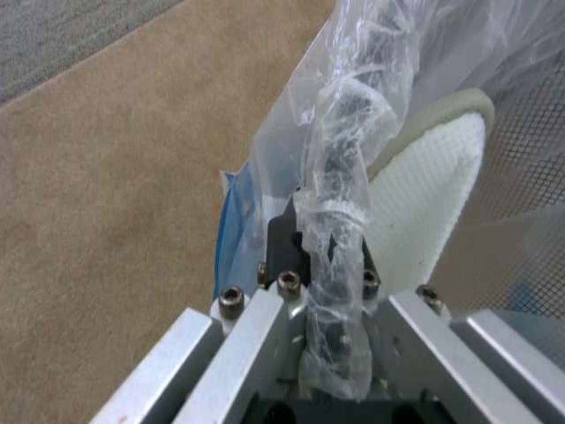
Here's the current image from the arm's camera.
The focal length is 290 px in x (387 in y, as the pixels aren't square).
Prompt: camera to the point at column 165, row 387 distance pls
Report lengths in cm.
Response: 6.4cm

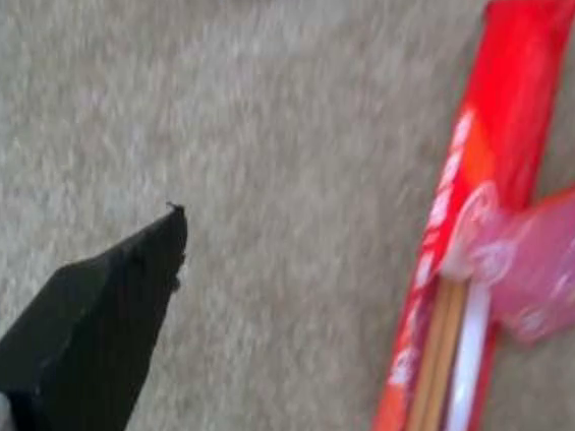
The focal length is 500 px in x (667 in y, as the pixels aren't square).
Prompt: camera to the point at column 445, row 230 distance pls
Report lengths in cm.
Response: 18.9cm

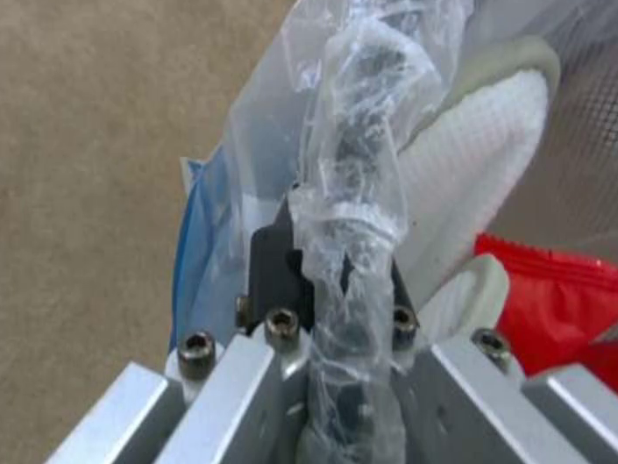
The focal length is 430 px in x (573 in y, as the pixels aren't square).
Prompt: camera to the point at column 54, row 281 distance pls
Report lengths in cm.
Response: 39.7cm

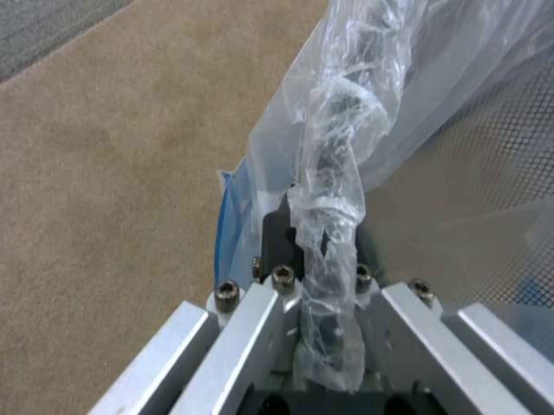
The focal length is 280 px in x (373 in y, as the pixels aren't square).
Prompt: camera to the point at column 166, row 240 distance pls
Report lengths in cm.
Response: 46.3cm

